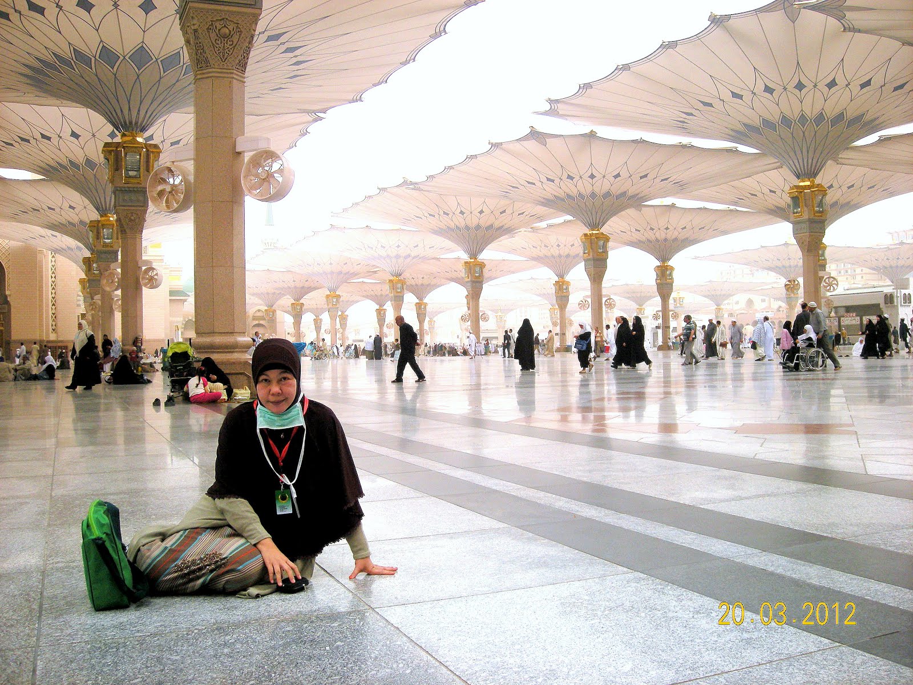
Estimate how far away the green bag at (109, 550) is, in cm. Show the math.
Edge pixels: (89, 507), (128, 606)
Physical span ≈ 29.1 cm
Apparent span = √((128 - 89)² + (606 - 507)²) = 106 px
Focal length ≈ 790 px
Distance = focal length × physical span / apparent span = 790 × 29.1 / 106 = 216.9 cm
